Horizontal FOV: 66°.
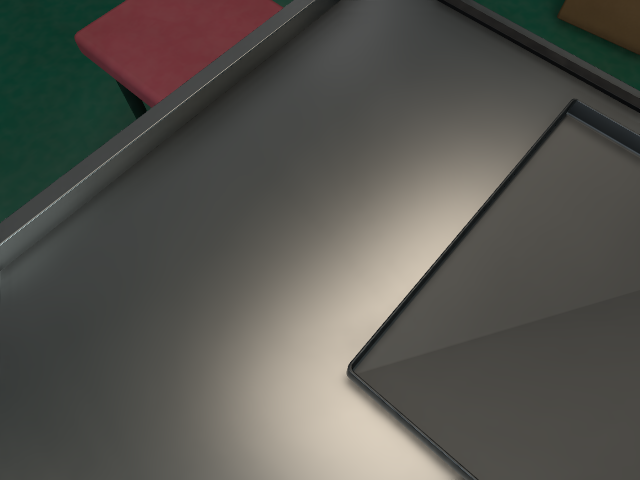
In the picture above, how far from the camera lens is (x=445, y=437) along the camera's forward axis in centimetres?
57.7

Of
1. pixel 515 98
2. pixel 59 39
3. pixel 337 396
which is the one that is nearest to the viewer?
pixel 337 396

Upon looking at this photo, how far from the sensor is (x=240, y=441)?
1.894ft

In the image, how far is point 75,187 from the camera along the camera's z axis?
0.682 meters

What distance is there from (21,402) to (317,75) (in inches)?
24.81

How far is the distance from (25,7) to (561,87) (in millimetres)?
2220

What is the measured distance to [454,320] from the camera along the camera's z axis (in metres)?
0.639

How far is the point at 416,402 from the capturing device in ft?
1.949

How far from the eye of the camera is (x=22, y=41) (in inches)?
79.68

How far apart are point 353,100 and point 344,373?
0.435 metres

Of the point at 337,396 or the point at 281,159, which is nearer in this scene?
the point at 337,396

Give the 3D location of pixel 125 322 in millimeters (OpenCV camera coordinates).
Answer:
(-250, 106, 638)

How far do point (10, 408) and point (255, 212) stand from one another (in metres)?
0.385

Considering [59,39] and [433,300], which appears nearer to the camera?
[433,300]

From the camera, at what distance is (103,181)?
28.23 inches

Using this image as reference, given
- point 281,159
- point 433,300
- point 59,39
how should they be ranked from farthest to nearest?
point 59,39 > point 281,159 > point 433,300

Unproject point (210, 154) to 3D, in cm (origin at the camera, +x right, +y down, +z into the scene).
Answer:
(-16.6, -13.0, 75.5)

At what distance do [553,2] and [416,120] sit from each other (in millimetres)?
1816

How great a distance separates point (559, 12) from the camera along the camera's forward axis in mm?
2081

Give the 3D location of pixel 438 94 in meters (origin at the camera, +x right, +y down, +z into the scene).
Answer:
(0.193, -0.237, 0.810)

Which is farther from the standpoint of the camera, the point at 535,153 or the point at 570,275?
the point at 535,153

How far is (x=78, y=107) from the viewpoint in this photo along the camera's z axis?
1.876 metres

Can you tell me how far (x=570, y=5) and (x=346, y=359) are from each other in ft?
6.715
